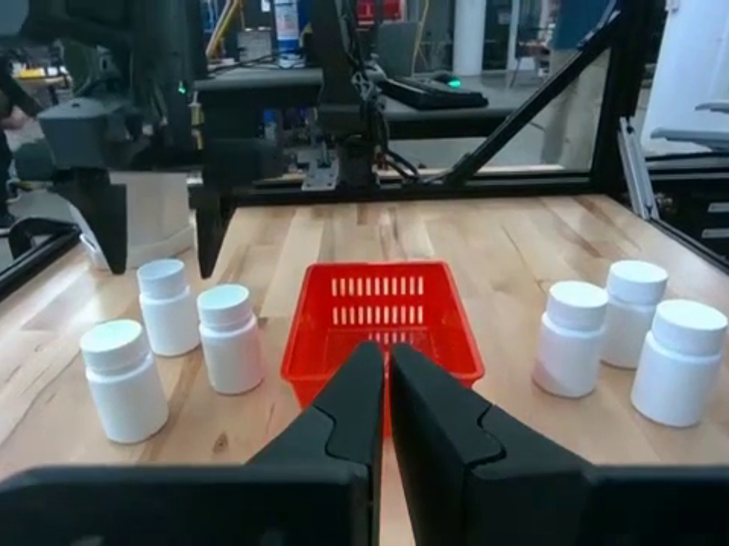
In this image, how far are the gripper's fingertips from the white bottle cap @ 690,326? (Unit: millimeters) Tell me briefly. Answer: 205 mm in a straight line.
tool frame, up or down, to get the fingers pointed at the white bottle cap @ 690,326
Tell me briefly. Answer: Move the gripper down.
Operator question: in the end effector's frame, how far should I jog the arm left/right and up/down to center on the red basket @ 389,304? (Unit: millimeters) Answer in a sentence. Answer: It's 24 mm right and 85 mm down in the gripper's frame.
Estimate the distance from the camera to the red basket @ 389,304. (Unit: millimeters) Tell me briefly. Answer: Approximately 359 mm.
